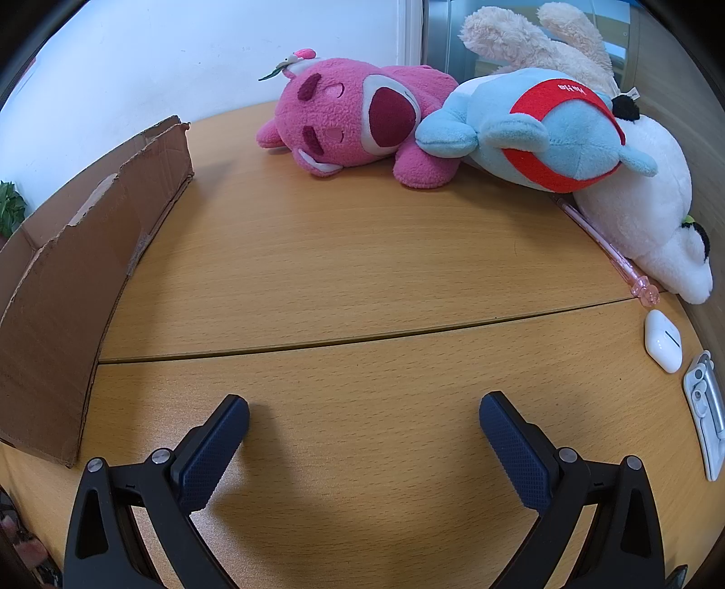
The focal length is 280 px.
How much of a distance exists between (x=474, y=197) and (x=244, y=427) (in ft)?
0.77

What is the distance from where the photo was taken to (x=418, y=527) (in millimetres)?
82

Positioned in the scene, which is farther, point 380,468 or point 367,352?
point 367,352

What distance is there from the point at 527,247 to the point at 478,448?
14.8 centimetres

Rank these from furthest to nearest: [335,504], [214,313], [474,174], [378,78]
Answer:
[474,174] → [378,78] → [214,313] → [335,504]

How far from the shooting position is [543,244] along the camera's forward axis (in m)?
0.18

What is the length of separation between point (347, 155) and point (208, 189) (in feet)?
0.49

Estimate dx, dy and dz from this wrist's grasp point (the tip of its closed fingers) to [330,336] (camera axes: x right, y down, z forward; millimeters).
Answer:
(-17, -26, 7)

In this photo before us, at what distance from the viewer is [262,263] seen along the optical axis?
168 millimetres

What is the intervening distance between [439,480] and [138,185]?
29.8cm

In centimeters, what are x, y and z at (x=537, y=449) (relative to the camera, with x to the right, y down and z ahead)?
(5.3, 4.1, 6.5)

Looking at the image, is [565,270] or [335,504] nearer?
[335,504]

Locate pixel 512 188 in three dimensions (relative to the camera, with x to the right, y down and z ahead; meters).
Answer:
(0.151, -0.127, 0.230)

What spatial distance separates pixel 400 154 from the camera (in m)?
0.21

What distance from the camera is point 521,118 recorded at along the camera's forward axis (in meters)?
0.10

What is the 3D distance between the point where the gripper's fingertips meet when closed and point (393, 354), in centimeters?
2.2

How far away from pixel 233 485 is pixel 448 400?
0.10 m

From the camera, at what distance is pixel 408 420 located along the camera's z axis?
11.0 centimetres

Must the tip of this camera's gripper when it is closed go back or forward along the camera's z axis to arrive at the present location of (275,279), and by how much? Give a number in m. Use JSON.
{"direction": "forward", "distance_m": 0.030}

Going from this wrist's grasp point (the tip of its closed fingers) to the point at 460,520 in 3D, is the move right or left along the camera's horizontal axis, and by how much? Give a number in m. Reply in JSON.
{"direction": "right", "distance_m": 0.037}

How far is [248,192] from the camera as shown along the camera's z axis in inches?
8.92

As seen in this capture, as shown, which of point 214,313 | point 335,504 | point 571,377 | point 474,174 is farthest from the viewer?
point 474,174

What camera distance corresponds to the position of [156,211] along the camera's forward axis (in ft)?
0.66

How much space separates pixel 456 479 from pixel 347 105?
0.24m

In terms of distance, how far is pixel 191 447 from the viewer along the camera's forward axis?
68 mm

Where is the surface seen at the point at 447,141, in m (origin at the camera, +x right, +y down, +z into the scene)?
(0.059, -0.120, 0.160)
